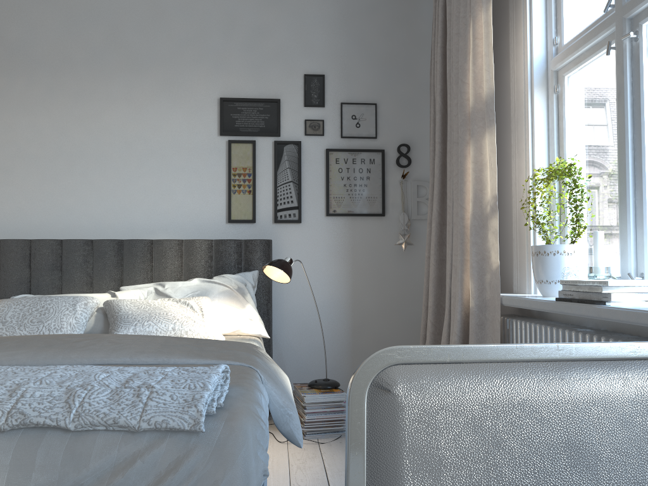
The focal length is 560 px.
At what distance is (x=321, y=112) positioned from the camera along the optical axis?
3.47m

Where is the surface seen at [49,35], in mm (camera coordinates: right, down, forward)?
(-1637, -1299, 3341)

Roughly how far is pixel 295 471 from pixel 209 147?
1955 millimetres

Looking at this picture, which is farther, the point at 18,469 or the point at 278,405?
the point at 278,405

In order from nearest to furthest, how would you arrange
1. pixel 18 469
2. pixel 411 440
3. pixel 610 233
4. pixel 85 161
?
pixel 411 440
pixel 18 469
pixel 610 233
pixel 85 161

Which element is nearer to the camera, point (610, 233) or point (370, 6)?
point (610, 233)

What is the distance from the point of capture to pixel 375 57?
3.52m

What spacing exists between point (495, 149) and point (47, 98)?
2587 millimetres

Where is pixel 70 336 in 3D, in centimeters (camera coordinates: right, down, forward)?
(-95, 31, 211)

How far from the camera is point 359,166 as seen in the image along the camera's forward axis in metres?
3.47

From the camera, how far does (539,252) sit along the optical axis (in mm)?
2240

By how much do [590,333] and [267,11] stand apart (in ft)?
8.82

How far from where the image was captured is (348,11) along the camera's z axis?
351 cm

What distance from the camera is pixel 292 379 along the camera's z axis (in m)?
3.40

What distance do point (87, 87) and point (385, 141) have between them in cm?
182

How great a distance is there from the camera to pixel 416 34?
354 centimetres

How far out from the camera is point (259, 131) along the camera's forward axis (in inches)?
135

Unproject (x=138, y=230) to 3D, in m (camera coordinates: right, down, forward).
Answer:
(-1.11, -0.14, 3.35)

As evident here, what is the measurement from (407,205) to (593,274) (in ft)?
5.53

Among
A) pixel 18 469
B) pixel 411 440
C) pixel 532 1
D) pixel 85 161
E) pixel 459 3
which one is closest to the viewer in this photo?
pixel 411 440

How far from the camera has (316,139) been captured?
3.46 meters

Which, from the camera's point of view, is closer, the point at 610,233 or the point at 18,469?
the point at 18,469

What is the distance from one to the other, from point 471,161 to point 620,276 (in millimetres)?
841
